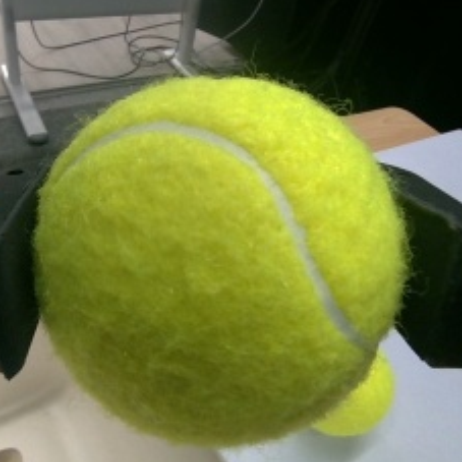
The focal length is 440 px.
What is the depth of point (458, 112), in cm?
129.6
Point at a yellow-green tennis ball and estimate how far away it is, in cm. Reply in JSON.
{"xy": [359, 414], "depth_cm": 25.7}
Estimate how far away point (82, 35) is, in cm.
226.3
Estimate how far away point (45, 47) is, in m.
2.11
